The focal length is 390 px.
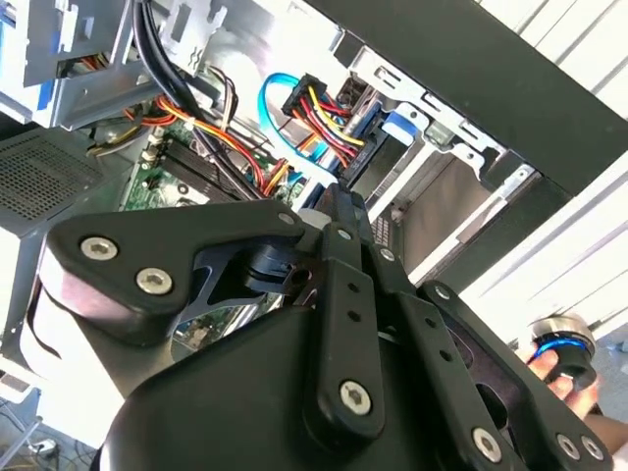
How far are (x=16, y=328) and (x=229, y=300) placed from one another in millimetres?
371

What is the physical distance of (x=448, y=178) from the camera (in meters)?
0.33

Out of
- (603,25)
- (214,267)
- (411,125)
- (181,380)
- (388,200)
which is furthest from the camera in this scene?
(603,25)

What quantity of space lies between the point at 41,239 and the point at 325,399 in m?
0.34

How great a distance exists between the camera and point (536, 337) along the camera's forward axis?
422 millimetres

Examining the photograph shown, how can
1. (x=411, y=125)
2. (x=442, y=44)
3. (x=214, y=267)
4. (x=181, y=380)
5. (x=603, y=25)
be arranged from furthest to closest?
(x=603, y=25), (x=411, y=125), (x=442, y=44), (x=214, y=267), (x=181, y=380)

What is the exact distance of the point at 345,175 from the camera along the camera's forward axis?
211 mm

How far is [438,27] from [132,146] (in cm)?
34.6

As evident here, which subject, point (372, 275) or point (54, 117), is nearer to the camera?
point (372, 275)

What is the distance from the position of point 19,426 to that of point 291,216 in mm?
3530

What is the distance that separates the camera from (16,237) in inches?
11.27

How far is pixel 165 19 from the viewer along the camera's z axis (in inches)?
12.96

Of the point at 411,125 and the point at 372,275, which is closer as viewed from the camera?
the point at 372,275

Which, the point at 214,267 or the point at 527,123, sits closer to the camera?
the point at 214,267

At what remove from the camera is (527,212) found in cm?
18.8

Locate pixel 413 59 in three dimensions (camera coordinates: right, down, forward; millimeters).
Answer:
(43, -74, 164)

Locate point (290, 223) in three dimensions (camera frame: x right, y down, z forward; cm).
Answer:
(-0.7, -0.3, 11.8)

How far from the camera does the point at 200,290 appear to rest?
3.85 inches

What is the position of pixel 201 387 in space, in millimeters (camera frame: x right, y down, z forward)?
(-18, 24, 61)

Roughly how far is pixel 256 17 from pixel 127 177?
0.22m

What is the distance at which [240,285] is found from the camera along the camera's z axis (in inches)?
4.44

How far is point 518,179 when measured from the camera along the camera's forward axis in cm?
18.6

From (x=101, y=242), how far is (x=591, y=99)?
0.611 feet
